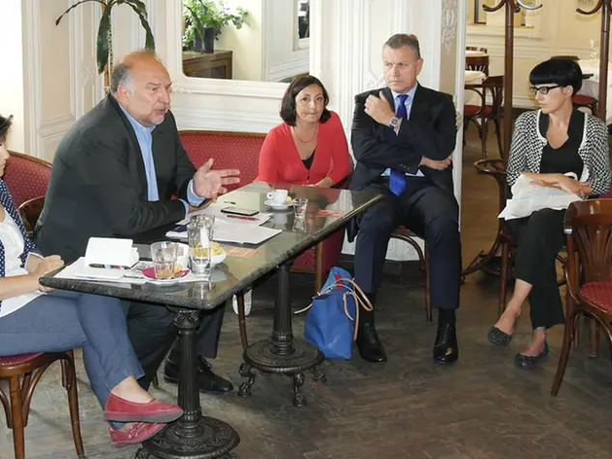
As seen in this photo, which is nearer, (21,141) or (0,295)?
(0,295)

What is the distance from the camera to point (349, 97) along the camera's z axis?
6.36 meters

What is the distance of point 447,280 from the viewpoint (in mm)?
5174

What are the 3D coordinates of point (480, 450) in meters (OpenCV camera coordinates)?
(0.69, 0.88, 4.18)

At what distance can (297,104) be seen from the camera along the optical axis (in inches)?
221

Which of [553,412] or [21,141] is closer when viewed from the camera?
[553,412]

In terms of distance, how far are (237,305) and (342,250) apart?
1.43m

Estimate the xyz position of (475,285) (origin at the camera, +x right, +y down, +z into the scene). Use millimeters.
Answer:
(1024, 339, 6385)

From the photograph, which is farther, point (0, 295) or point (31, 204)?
point (31, 204)

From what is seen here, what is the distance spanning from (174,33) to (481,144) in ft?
17.5

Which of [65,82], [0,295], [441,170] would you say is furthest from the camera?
[65,82]

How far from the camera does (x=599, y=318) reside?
447cm

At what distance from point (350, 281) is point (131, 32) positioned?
2.81 meters

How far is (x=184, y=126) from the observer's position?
23.0ft

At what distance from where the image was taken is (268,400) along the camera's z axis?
4.68m

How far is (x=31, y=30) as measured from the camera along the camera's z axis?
625 cm

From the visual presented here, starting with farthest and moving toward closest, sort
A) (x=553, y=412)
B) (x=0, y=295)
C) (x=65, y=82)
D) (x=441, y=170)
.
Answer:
(x=65, y=82)
(x=441, y=170)
(x=553, y=412)
(x=0, y=295)

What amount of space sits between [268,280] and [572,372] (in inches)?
79.7

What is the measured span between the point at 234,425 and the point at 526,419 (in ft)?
4.05

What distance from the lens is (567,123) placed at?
215 inches

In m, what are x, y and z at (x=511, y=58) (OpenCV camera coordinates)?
(1.28, -1.06, 6.56)

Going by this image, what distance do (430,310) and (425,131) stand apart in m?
0.97

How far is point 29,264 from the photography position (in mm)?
4080
